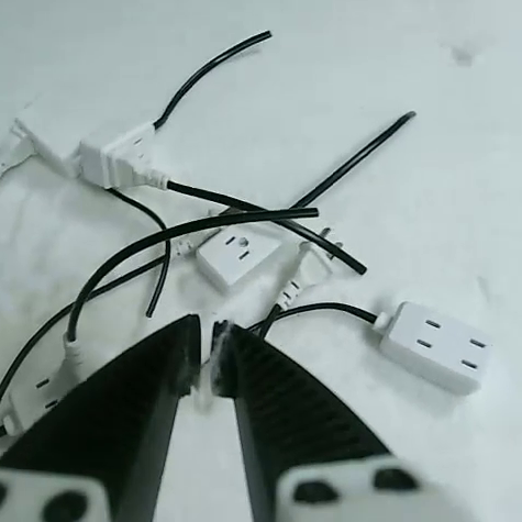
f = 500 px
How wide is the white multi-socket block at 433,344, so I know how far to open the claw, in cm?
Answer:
approx. 3.2 centimeters
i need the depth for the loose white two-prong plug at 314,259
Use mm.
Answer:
approx. 263 millimeters
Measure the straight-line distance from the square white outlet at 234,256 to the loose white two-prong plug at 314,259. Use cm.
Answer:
approx. 4.2 centimeters
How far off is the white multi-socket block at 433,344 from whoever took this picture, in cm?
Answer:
approx. 23.9 centimeters
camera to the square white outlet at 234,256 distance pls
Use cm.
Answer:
approx. 26.4 centimeters
